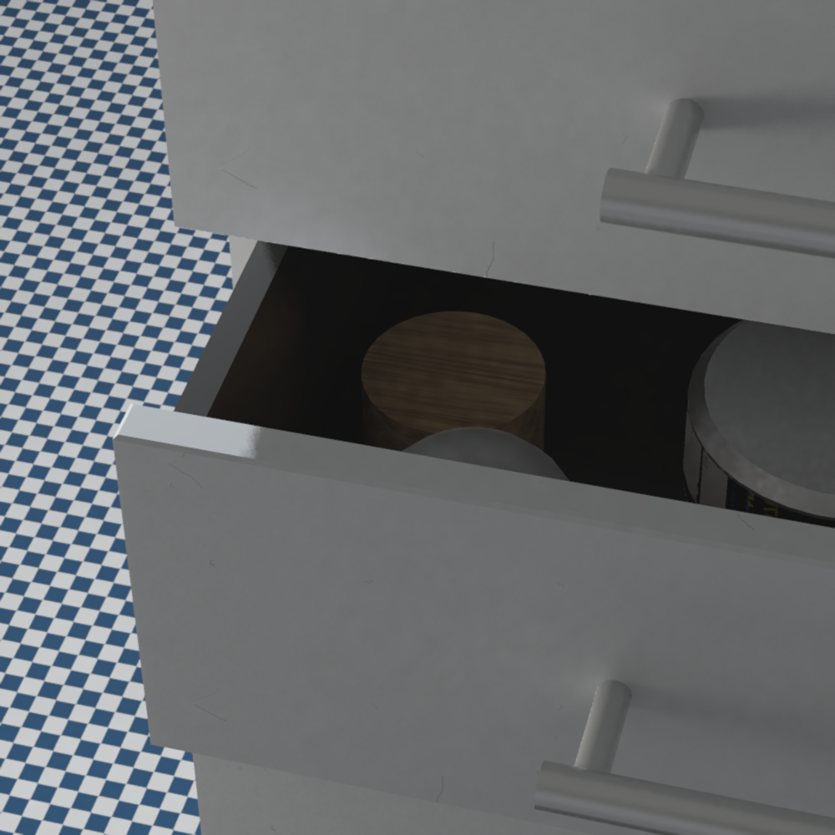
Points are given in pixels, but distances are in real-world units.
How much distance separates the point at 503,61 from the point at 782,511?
0.562 ft

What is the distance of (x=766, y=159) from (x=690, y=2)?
40mm

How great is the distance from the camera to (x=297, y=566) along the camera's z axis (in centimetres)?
60.2

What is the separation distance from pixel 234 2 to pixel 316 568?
0.418 feet

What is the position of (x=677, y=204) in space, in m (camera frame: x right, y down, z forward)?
(0.050, -0.041, 0.522)

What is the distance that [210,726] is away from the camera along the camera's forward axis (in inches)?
25.56

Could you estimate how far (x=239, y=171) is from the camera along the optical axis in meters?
0.59

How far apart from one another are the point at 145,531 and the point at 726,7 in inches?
7.07

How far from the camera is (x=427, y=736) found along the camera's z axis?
2.067ft

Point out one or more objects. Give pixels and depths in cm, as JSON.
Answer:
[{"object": "cylinder", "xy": [452, 380], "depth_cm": 71.5}]

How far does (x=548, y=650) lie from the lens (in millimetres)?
599

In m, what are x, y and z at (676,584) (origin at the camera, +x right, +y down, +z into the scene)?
(0.055, 0.036, 0.574)

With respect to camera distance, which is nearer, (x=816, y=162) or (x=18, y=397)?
(x=816, y=162)

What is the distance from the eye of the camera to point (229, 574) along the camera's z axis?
0.61 metres

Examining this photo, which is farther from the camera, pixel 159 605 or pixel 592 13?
pixel 159 605

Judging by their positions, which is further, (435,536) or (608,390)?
(608,390)

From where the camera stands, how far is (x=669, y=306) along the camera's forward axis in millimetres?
585

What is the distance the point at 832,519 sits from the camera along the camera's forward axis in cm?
66.9
